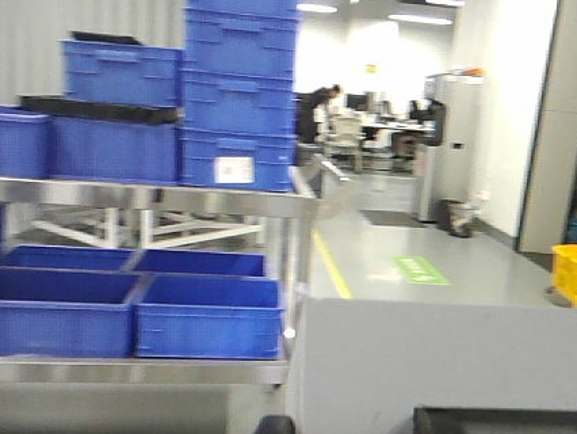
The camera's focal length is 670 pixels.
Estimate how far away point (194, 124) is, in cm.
184.5
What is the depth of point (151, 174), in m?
1.865
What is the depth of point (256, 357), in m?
2.002
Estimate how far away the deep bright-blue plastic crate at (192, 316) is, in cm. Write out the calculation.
True span ≈ 41.0 cm
Endpoints: (137, 315), (282, 319)
Span in the image = √((282 - 137)² + (319 - 315)²) = 145 px
Depth = focal length · true span / span in the image = 670 · 41.0 / 145 = 189.4 cm
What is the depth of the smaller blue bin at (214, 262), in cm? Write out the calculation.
True span ≈ 44.8 cm
Endpoints: (139, 259), (265, 265)
Span in the image = √((265 - 139)² + (265 - 259)²) = 126 px
Depth = focal length · true span / span in the image = 670 · 44.8 / 126 = 238.2 cm
